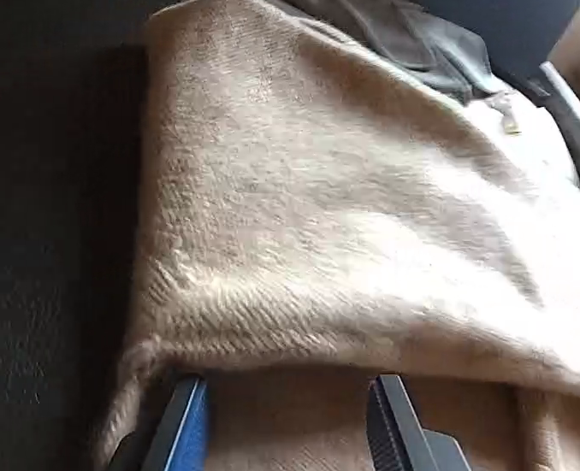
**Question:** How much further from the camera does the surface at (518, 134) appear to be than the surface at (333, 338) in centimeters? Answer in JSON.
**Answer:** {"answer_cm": 69.7}

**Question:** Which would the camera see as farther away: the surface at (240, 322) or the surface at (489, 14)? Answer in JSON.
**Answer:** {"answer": "surface at (489, 14)"}

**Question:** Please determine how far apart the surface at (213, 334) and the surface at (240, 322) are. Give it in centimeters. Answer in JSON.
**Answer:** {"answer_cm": 0.7}

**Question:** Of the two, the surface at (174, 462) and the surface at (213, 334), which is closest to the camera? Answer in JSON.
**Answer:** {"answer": "surface at (174, 462)"}

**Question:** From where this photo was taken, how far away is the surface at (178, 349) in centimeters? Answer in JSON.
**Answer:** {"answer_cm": 12.2}

